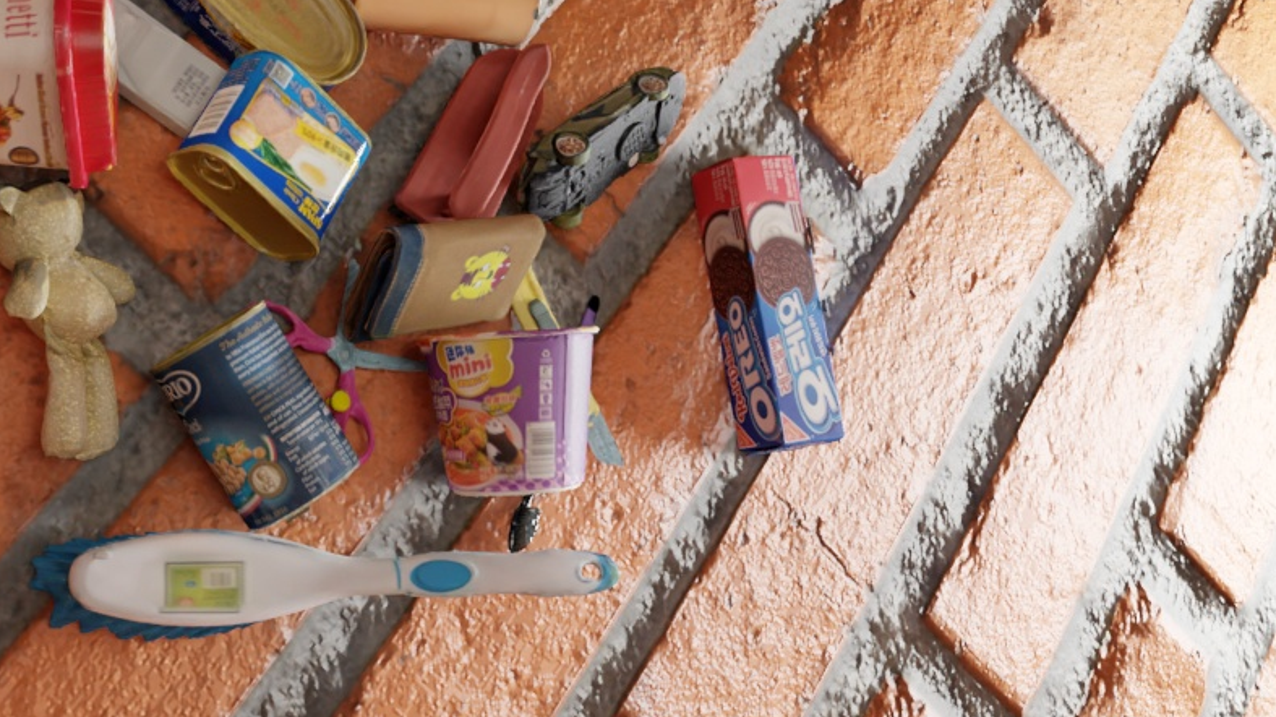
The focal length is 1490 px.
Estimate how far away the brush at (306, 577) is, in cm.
82.8
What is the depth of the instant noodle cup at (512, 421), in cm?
91.2
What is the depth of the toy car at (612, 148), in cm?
100.7
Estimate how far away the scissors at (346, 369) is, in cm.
90.8
